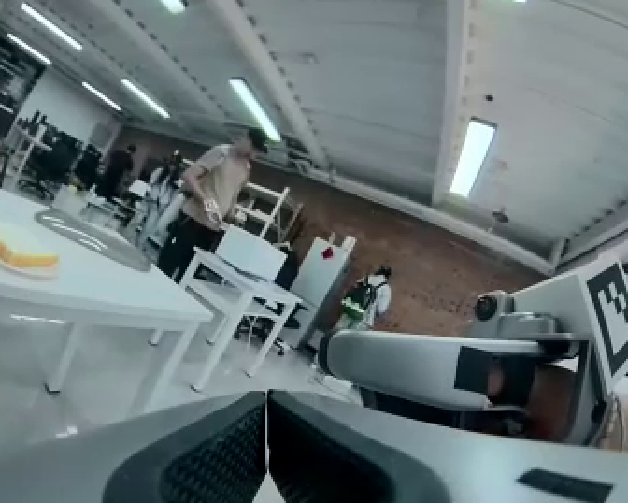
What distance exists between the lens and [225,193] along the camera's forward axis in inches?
86.19

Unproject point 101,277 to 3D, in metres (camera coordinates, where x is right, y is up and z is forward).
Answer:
(-0.467, -0.060, 0.521)

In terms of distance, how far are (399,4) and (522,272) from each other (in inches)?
146.05

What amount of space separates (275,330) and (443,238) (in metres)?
2.98

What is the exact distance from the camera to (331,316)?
164.41 inches

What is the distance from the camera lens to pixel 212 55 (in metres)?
3.16

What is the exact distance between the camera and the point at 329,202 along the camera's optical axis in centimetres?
469.3

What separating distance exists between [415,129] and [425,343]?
3410 mm

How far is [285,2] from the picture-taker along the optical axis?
2.00 meters

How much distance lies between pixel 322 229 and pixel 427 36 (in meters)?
3.14

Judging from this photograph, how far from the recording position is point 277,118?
404.0 cm

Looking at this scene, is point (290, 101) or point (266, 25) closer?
point (266, 25)

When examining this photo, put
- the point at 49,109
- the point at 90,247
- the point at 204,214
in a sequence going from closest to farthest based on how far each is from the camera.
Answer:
1. the point at 90,247
2. the point at 204,214
3. the point at 49,109

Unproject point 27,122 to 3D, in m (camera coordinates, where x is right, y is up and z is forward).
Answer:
(-5.915, 2.793, 3.814)

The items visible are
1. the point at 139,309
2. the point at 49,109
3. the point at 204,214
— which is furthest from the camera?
the point at 49,109

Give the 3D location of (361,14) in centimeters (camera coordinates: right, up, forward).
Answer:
(44.0, 186.9, 187.2)

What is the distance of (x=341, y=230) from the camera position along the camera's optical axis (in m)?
4.51

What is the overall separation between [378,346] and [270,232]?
453.2 centimetres

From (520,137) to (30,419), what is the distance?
3.78 meters

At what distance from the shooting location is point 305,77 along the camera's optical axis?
2983 mm

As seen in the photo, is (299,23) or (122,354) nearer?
(122,354)

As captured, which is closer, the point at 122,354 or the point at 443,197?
the point at 122,354

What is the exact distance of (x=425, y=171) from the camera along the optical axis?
12.300ft
